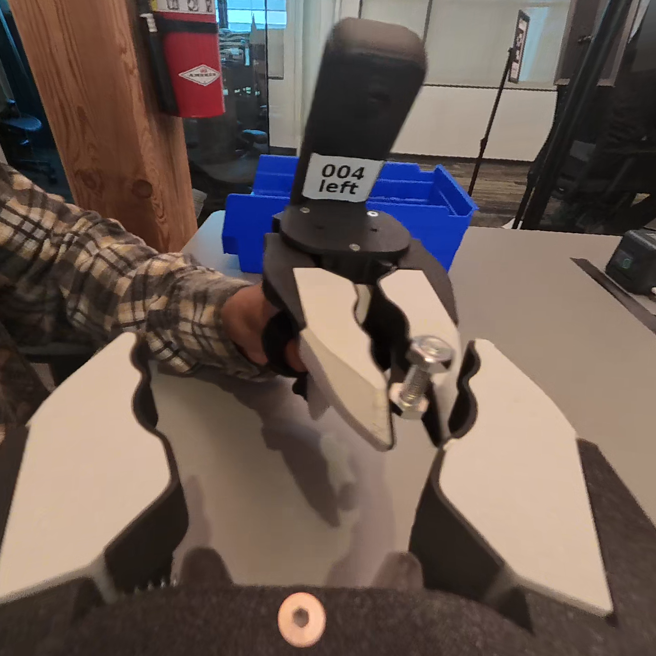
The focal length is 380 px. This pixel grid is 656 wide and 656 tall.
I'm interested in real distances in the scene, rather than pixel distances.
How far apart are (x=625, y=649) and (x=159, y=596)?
0.205 ft

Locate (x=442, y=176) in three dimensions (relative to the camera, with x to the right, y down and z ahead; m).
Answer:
(0.164, -0.218, 0.588)

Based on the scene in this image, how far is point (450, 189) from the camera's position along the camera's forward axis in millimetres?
546

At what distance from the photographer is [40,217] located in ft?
1.151

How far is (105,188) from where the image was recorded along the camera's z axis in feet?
2.289

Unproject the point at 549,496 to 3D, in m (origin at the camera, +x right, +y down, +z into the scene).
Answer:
(0.040, 0.031, 0.071)

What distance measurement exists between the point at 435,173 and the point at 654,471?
0.486 metres

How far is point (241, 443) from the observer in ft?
0.900

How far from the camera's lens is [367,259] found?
0.200m

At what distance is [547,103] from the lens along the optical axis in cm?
458.2

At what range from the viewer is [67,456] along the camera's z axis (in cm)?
7.1

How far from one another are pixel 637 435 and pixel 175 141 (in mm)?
838

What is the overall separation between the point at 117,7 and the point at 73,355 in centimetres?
51.6

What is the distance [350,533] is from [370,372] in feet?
0.451

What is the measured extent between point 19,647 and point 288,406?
0.268 m

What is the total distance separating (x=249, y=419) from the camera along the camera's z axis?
11.60 inches

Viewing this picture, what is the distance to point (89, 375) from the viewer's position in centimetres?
9.4

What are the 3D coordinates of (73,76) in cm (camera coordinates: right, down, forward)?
(-40.5, -39.5, 60.8)
